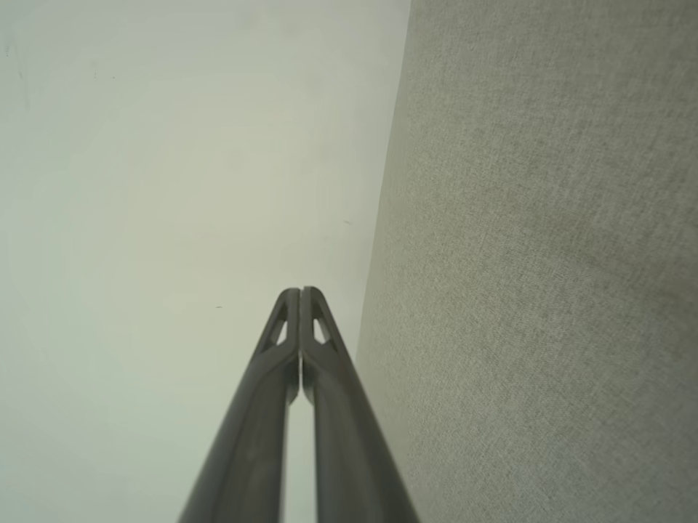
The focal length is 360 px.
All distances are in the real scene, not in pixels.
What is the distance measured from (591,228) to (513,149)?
0.232 ft

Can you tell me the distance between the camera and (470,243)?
0.245 meters

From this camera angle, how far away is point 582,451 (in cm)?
15.3

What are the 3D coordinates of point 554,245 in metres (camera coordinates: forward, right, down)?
(0.176, 0.095, -0.007)

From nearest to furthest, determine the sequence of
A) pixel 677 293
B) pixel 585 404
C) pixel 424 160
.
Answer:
pixel 677 293 → pixel 585 404 → pixel 424 160

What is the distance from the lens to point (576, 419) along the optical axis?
157 millimetres

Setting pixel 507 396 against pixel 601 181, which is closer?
pixel 601 181

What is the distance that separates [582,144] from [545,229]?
0.127ft

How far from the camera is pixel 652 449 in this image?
0.129 m

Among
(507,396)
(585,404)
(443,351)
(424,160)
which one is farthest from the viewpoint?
(424,160)

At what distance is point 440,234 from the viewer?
0.288 metres

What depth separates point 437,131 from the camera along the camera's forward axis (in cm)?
30.7

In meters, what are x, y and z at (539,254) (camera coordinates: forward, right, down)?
(0.184, 0.093, -0.003)

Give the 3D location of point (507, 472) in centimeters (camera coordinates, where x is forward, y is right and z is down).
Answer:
(19.3, 8.6, 11.5)

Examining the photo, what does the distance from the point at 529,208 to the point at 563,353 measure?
0.074m

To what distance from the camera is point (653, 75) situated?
0.453 feet

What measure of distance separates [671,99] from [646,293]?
68mm

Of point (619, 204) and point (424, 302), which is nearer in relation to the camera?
point (619, 204)

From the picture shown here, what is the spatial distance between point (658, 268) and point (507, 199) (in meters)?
0.089

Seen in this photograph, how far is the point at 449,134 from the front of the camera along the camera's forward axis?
0.938ft

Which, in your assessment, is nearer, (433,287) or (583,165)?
(583,165)

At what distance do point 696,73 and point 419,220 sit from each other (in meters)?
0.209

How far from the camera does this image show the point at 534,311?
183mm
